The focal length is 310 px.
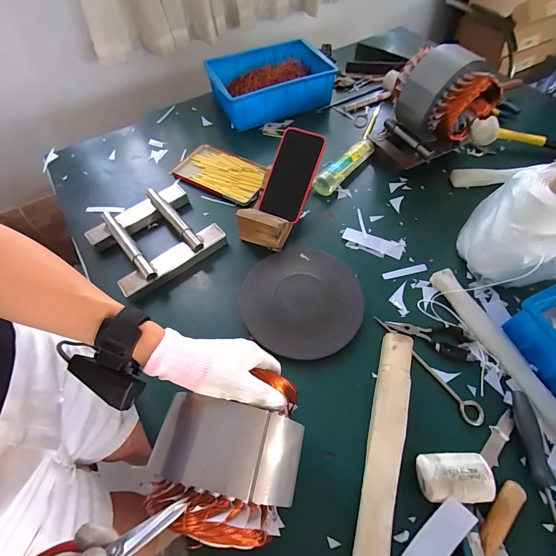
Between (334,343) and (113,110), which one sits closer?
(334,343)

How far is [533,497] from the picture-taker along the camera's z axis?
14.15 inches

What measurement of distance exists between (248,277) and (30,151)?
31.22 inches

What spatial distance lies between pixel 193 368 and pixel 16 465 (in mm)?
218

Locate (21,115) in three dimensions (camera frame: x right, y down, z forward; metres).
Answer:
(-0.688, -0.435, 0.820)

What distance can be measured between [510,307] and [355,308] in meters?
0.249

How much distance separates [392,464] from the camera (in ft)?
1.171

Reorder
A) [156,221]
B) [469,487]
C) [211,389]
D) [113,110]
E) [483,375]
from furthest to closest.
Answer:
[113,110], [156,221], [483,375], [469,487], [211,389]

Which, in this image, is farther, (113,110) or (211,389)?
(113,110)

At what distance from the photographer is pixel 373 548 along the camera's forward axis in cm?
32.0

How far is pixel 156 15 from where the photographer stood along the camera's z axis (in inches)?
32.01

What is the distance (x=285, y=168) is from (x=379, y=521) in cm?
84.6

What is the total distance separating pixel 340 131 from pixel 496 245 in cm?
48.6

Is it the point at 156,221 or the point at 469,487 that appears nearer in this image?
the point at 469,487

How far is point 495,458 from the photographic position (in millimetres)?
379

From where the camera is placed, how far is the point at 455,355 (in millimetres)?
449

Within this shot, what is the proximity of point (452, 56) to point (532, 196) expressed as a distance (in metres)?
0.327

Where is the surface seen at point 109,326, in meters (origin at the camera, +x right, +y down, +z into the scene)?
(-0.150, 0.043, 0.273)

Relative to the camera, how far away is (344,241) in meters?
0.566

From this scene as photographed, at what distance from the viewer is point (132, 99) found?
106.1 cm

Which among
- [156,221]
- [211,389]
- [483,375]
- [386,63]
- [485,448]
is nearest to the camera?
[211,389]

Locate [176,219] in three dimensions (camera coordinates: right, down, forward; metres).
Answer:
(-0.182, -0.105, 0.546)

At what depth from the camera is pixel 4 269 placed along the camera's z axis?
261 mm
